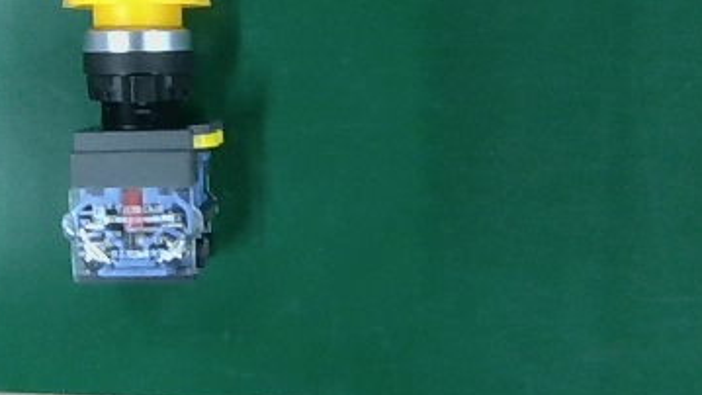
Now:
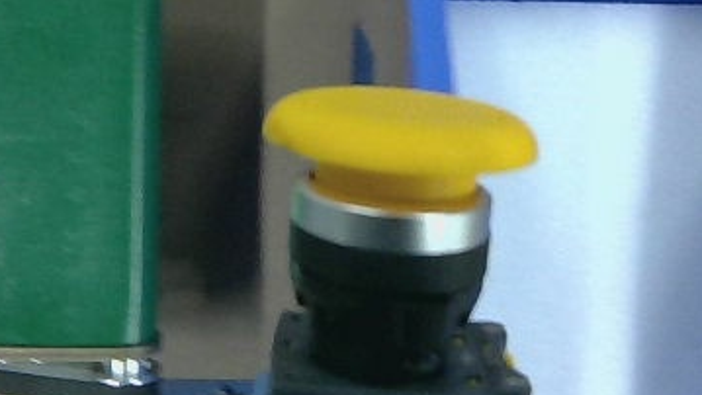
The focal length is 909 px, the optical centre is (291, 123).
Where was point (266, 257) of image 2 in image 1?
out of view
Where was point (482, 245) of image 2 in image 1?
moved
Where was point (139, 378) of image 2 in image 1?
out of view
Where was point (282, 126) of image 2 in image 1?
out of view
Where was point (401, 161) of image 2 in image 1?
out of view
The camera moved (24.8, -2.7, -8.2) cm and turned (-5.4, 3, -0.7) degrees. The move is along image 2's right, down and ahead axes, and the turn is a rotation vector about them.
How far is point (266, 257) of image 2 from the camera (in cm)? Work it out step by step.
In image 1: out of view, so can't triangulate
Depth by eye ≈ 41.8 cm
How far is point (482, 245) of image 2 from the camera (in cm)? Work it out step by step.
In image 1: it moved, so can't triangulate
Depth by eye ≈ 14.2 cm
